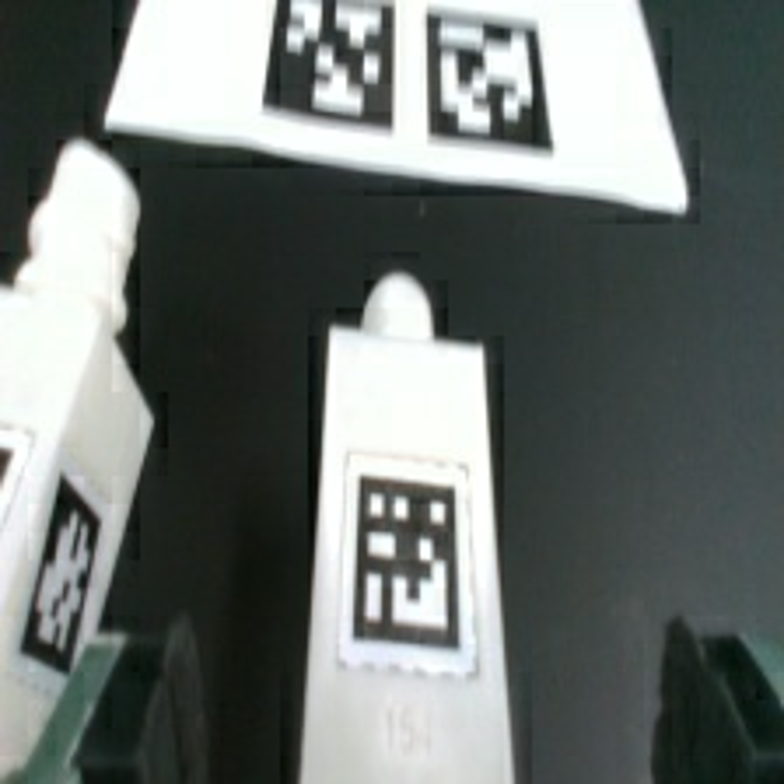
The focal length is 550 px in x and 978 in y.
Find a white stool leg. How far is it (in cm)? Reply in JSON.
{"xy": [414, 509], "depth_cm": 11.0}
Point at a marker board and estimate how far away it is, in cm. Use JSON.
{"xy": [386, 89], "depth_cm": 21.6}
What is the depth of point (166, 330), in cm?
16.3
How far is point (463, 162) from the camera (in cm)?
20.4
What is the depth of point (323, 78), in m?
0.21
